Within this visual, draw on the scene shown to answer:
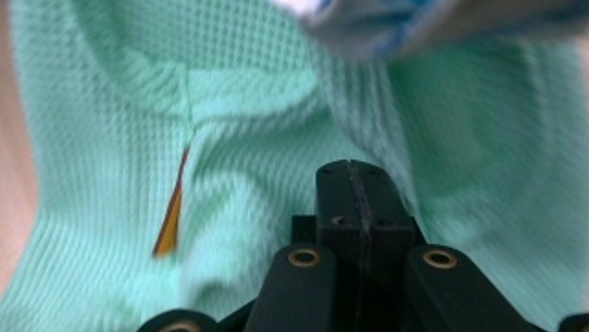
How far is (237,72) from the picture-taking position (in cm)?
12.4

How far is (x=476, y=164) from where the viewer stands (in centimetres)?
10.6

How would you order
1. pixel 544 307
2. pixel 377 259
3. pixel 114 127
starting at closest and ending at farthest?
pixel 377 259
pixel 544 307
pixel 114 127

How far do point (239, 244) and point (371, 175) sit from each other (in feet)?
0.114

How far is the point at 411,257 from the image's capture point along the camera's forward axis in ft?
0.218

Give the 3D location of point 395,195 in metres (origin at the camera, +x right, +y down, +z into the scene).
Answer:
(0.021, 0.006, 0.081)

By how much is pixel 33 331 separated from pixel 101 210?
33 mm

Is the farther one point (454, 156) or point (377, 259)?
point (454, 156)

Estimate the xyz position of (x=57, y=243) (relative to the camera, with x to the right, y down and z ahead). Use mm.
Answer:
(-63, 20, 108)

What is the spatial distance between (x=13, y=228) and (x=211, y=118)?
0.297 feet

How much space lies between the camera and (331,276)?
6.2 cm

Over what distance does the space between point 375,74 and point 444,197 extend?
1.49 inches

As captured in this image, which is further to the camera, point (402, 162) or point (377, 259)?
point (402, 162)

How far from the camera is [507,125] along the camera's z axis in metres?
0.103

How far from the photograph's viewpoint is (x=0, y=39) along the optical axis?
201 millimetres

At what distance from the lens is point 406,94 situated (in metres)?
0.105

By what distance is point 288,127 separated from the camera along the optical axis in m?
0.116
